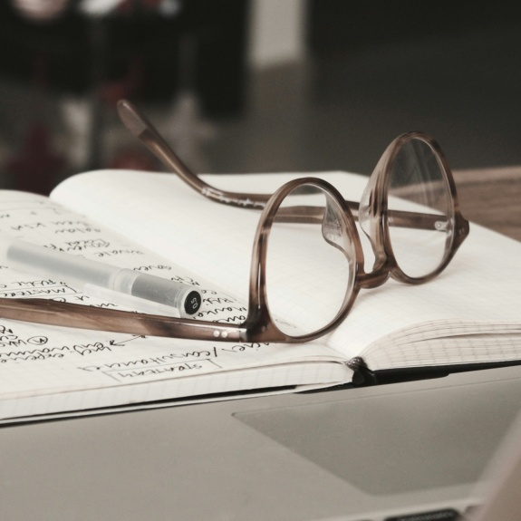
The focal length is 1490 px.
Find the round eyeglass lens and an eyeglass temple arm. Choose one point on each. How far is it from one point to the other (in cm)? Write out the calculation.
Round eyeglass lens: at (309, 262), depth ≈ 44.8 cm
Eyeglass temple arm: at (239, 197), depth ≈ 53.3 cm
Offset across the image ≈ 3.2 cm
Depth offset = 53.3 - 44.8 = 8.5 cm
Distance = sqrt(offset across the image^2 + depth offset^2) = sqrt(3.2^2 + 8.5^2) = 9.1 cm
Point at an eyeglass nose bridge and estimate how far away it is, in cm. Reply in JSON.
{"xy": [373, 278], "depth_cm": 43.0}
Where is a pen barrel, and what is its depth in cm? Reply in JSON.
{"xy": [100, 276], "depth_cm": 43.5}
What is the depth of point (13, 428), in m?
0.362
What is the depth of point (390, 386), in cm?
39.6
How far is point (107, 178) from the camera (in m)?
0.544
